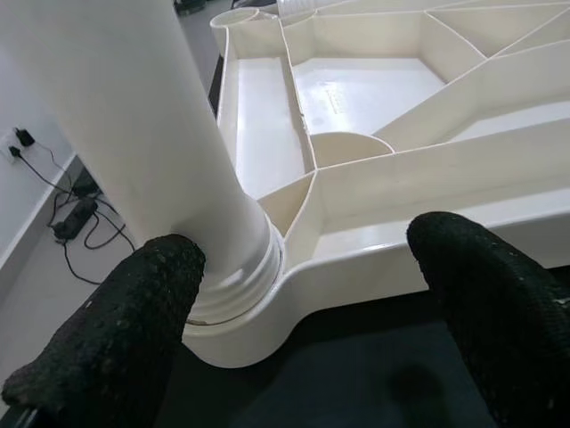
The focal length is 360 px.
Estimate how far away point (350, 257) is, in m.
0.125
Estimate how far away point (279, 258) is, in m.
0.125
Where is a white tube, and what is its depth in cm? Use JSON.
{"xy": [109, 62], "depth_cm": 7.2}
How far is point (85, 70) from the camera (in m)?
0.072
